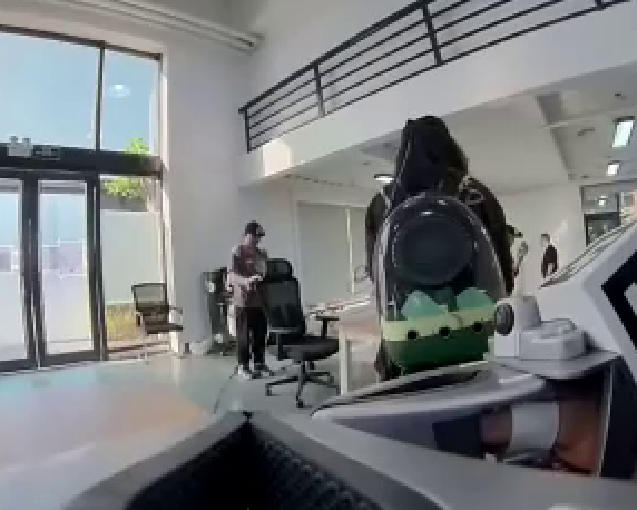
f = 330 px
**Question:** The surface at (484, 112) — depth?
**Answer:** 3.11 metres

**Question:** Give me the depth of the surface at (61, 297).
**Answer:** 3.25 metres

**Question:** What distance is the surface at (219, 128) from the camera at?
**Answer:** 4.78 metres

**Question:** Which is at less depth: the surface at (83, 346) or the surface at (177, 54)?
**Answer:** the surface at (83, 346)

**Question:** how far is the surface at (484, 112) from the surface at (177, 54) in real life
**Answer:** 4.17 metres

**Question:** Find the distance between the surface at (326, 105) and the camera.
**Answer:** 4.11 metres

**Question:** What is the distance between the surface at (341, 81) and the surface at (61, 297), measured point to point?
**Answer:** 4.33 metres

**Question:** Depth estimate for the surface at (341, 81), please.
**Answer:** 3.91 metres

